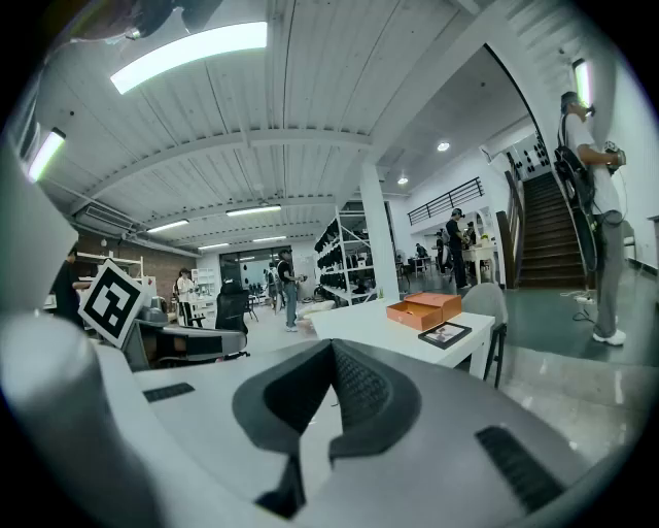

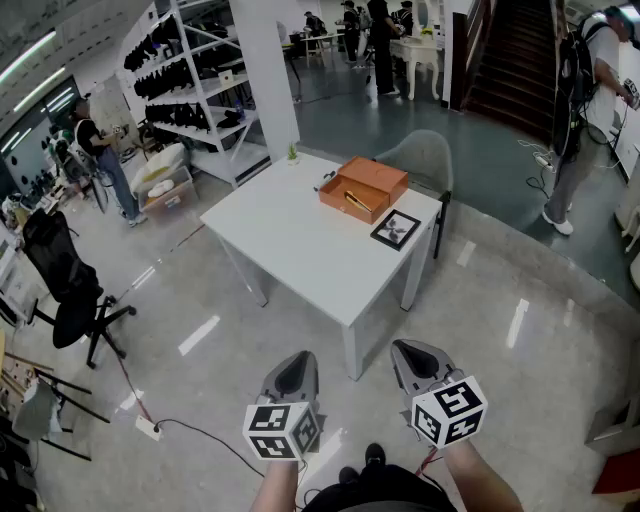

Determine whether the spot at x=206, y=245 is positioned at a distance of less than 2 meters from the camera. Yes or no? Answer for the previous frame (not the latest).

no

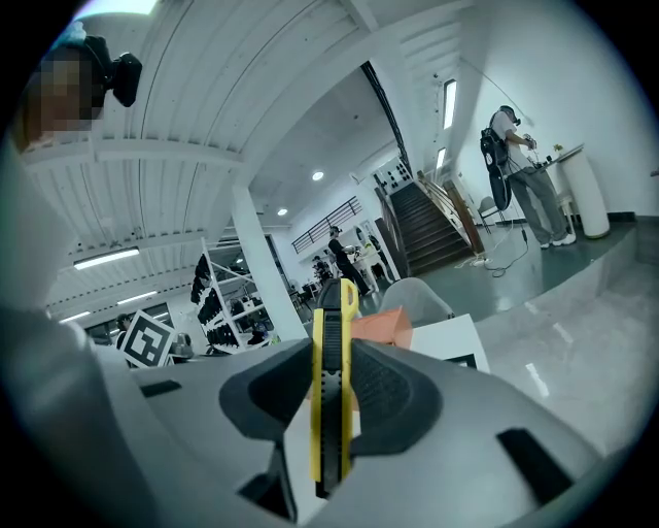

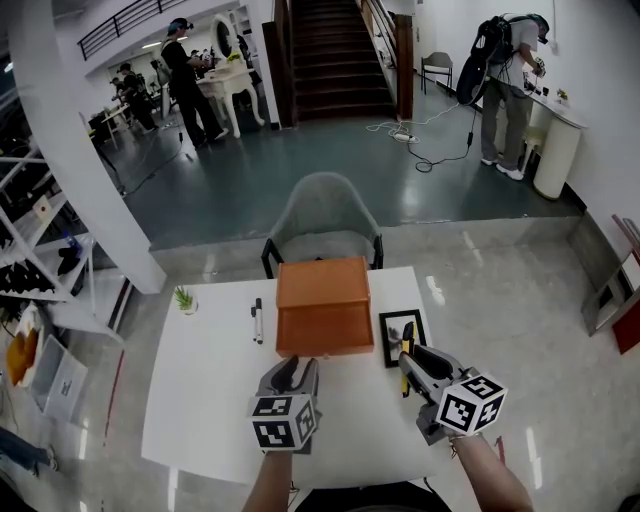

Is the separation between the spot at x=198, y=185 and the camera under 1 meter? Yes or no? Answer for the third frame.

no

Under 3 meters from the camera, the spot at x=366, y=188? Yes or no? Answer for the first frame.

yes

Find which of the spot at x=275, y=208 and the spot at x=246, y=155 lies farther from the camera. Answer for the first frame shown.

spot at x=275, y=208

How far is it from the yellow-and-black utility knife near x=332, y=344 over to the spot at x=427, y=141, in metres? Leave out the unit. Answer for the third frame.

4.42

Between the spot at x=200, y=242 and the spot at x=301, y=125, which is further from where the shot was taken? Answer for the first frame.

spot at x=200, y=242

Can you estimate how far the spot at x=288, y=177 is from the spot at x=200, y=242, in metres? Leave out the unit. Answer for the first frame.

3.80

